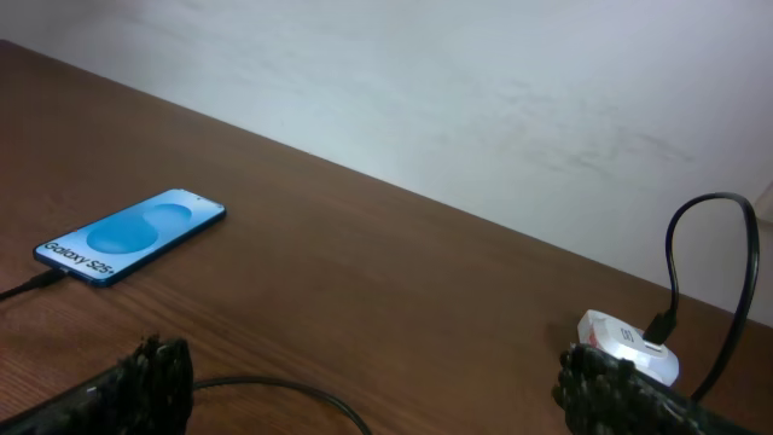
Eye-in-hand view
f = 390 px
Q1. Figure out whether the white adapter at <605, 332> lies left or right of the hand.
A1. I'm going with right.

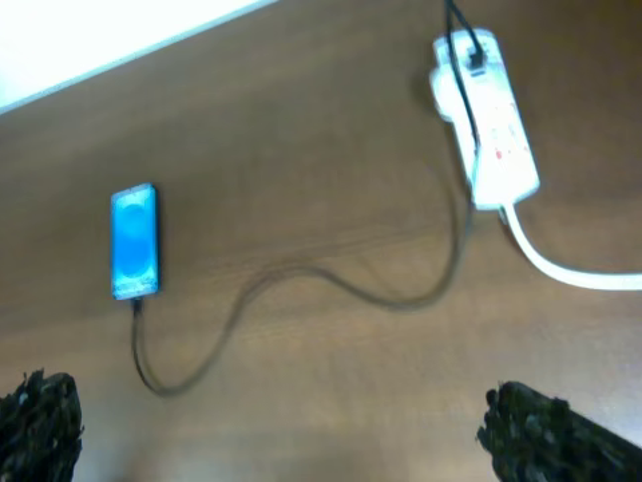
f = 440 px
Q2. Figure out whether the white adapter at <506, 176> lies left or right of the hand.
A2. I'm going with right.

